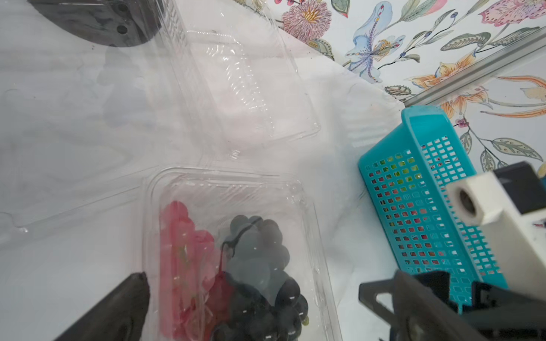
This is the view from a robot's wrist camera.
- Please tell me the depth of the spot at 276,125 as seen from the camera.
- 31.8 cm
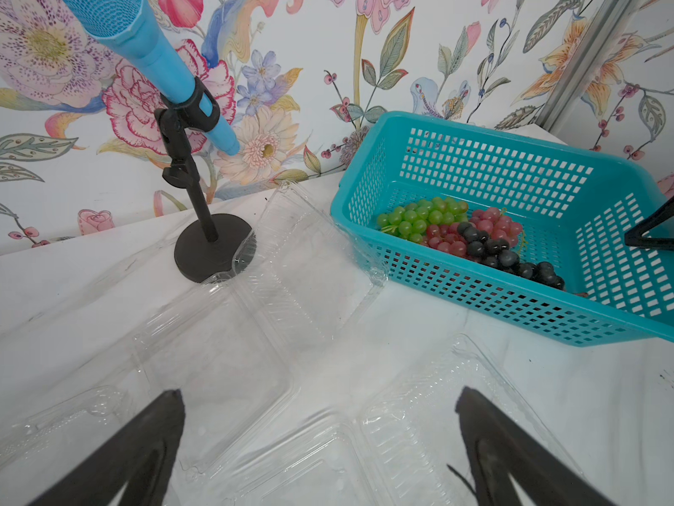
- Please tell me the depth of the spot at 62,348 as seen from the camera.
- 30.6 cm
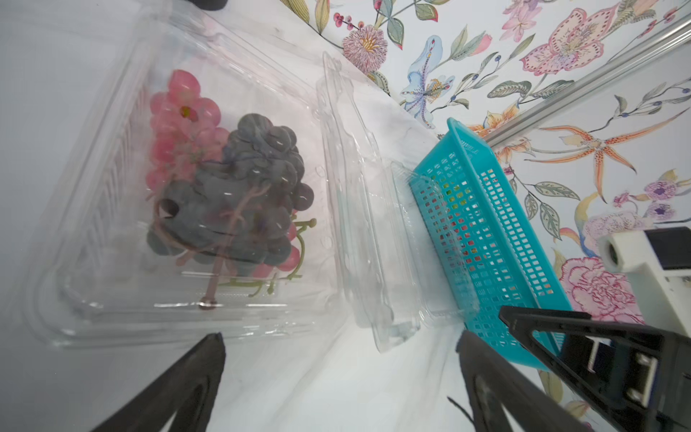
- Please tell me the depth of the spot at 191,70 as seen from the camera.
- 20.6 cm
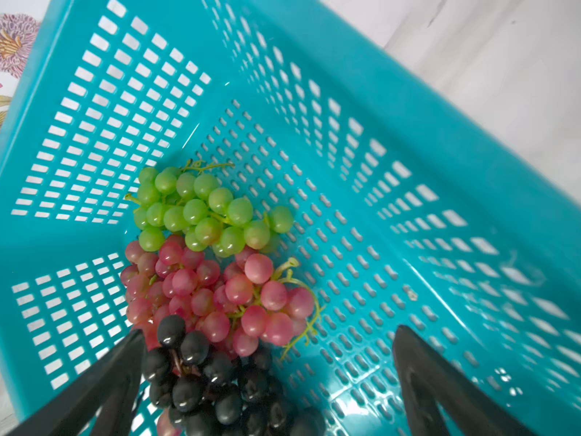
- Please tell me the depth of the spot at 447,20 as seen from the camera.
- 15.5 cm
